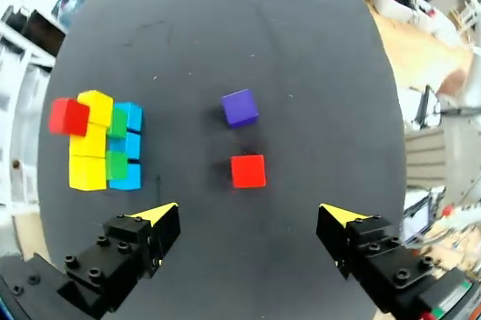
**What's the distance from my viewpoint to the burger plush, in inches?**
no burger plush in view

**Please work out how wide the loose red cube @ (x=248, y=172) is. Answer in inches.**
1.2

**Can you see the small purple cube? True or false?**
true

